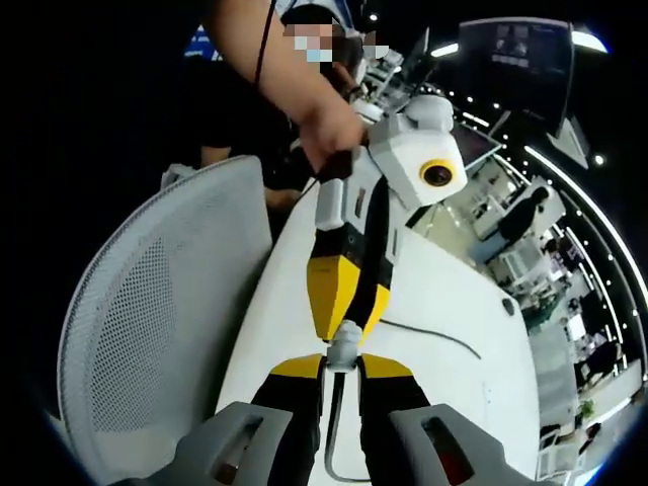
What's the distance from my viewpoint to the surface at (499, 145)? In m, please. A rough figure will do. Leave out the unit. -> 0.37
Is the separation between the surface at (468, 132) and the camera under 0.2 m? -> No.
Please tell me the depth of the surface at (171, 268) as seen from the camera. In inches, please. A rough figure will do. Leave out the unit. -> 7
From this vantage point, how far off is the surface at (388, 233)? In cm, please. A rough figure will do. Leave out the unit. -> 16
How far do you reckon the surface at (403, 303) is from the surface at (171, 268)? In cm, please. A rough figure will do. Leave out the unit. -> 41
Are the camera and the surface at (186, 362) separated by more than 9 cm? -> Yes.
